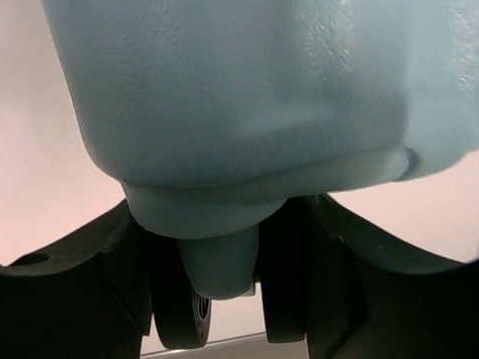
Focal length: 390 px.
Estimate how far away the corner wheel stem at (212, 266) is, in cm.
10.4
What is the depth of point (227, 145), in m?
0.072
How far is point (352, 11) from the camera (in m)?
0.063
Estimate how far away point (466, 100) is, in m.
0.072
